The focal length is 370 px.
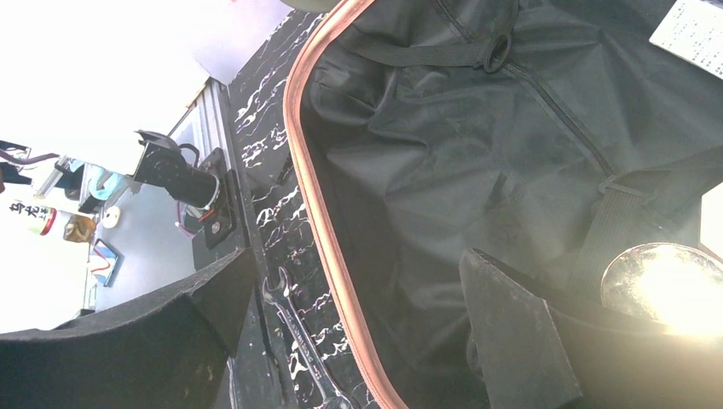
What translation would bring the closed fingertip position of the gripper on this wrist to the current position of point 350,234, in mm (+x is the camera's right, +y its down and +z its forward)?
(-8, 5, 181)

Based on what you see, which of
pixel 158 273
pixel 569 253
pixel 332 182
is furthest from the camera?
pixel 158 273

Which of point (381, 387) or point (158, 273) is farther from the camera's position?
point (158, 273)

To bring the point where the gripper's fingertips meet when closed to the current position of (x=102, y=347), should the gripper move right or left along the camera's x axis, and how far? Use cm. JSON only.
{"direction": "left", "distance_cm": 4.2}

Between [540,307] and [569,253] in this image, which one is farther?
[569,253]

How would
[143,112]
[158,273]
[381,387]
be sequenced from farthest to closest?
[143,112] > [158,273] > [381,387]

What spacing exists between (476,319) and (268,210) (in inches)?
17.97

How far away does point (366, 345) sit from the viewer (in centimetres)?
24.7

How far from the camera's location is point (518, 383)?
9.5 centimetres

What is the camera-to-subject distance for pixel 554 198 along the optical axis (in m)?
0.28

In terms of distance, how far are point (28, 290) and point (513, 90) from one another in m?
1.09

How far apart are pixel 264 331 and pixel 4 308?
75.3cm

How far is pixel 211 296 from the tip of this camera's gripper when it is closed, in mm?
61

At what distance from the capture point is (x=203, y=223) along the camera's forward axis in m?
0.64

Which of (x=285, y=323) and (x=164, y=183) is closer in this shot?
(x=285, y=323)

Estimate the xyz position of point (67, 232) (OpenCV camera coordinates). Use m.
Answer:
(-0.781, 0.063, 0.968)

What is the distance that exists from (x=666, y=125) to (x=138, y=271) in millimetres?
858

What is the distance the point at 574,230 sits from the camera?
270 millimetres

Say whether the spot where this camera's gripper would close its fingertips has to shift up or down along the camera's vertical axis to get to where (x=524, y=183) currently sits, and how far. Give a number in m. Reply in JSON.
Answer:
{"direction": "up", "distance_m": 0.039}

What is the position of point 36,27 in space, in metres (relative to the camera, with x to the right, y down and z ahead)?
(-0.574, -0.318, 0.645)

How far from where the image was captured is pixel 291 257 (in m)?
0.48

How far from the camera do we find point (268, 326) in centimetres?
47.2

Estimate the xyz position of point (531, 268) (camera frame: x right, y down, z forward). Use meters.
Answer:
(0.128, 0.046, 0.278)

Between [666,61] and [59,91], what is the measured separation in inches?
37.90

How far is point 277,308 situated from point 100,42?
0.63 metres

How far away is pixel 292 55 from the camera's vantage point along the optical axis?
644 mm

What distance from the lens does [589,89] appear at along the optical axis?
0.968ft
